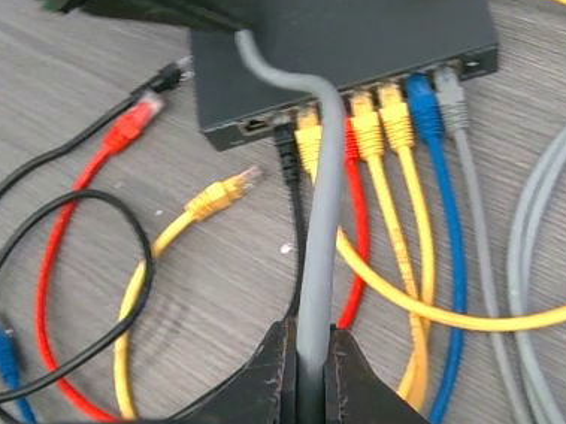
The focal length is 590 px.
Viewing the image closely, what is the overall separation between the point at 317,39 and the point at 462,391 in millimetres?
192

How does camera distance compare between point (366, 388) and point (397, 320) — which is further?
point (397, 320)

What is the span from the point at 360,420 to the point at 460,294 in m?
0.188

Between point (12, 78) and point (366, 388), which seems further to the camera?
point (12, 78)

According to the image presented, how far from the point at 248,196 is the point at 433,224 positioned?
0.333 ft

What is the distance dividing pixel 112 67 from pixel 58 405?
0.684ft

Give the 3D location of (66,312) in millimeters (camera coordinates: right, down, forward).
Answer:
(-121, 57, 332)

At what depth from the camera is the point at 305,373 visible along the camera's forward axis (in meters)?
0.111

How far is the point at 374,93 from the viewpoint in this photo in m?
0.307

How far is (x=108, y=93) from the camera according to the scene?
38.2 centimetres

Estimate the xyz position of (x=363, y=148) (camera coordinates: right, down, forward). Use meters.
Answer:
(0.041, -0.031, 0.296)

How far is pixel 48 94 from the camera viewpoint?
39.7 cm

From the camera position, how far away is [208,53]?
13.15 inches

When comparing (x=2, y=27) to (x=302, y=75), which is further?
(x=2, y=27)

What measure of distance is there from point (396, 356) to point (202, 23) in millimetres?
184

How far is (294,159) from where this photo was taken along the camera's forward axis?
0.308m

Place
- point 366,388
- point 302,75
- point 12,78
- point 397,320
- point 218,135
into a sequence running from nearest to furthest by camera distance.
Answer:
1. point 366,388
2. point 397,320
3. point 302,75
4. point 218,135
5. point 12,78

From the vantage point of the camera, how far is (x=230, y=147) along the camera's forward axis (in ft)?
1.102

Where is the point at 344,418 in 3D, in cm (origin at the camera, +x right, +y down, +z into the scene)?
(0.9, 3.1, 8.4)

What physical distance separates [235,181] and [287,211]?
0.104 feet

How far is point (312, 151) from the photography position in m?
0.301

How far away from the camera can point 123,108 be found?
358 mm

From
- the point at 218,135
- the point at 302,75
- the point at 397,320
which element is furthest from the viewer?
the point at 218,135
